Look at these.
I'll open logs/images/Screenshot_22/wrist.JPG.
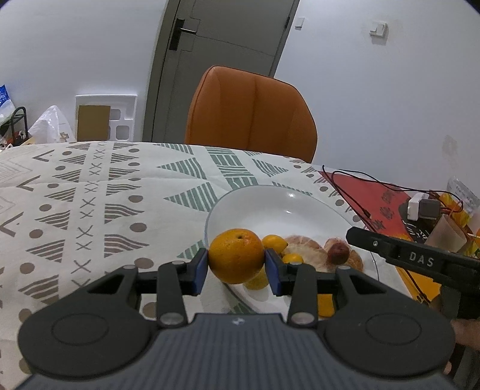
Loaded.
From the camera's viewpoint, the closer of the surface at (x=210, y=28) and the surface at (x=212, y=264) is the surface at (x=212, y=264).
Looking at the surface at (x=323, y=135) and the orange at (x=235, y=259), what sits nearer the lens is the orange at (x=235, y=259).
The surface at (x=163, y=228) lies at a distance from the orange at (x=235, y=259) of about 5.0 inches.
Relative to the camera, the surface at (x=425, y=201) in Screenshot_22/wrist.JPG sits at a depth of 17.4 inches.
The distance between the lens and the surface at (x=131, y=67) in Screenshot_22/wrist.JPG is 45.9 inches.
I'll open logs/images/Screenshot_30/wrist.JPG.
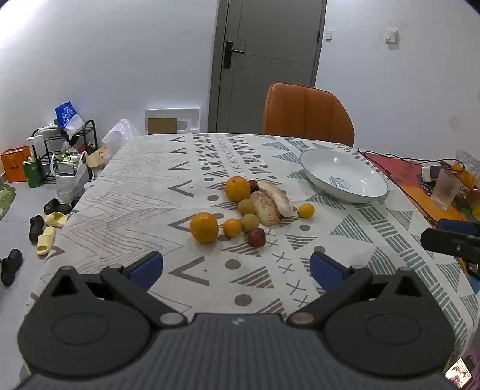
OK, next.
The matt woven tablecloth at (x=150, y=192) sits 14.0 inches from the camera.
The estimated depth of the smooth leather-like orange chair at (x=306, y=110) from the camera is 35.7 inches.
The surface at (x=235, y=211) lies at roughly 13.6 inches from the camera.
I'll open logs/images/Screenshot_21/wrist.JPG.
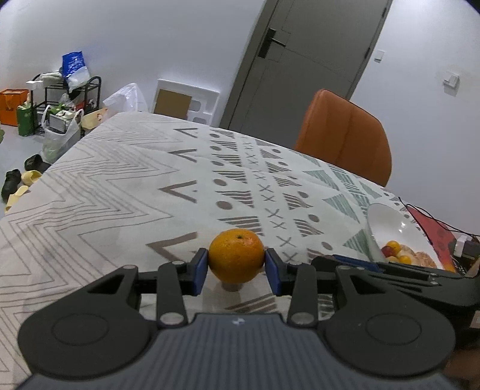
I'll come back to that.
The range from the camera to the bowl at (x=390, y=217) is 13.1 inches.
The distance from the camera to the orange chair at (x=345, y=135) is 28.4 inches.
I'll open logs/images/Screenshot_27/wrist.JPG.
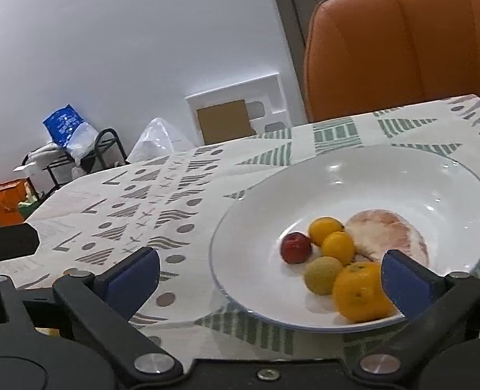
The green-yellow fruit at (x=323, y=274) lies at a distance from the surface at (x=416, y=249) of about 2.6 inches.
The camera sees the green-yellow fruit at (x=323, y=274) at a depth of 9.7 inches.
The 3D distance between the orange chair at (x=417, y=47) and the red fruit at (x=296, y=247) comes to 23.4 inches.
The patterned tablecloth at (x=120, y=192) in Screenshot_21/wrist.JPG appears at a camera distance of 8.3 inches.
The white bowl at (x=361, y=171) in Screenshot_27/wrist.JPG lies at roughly 13.1 inches from the camera.
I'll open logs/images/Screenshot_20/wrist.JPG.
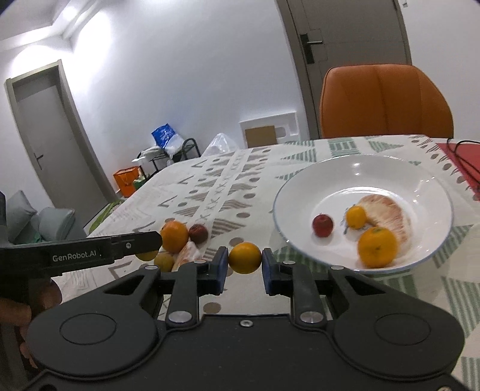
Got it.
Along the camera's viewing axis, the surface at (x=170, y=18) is 52.6 inches out.
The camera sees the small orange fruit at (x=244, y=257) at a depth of 4.8 inches.
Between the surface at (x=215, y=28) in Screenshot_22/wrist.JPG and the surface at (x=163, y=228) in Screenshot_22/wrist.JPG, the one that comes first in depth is the surface at (x=163, y=228) in Screenshot_22/wrist.JPG.
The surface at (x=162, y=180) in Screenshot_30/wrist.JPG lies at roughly 15.2 inches from the camera.
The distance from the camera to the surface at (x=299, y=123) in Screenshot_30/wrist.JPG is 35.5 inches.
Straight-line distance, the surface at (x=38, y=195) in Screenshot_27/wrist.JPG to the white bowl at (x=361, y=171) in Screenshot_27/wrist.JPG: 88.1 inches.
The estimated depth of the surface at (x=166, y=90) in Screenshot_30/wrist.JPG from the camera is 61.2 inches.
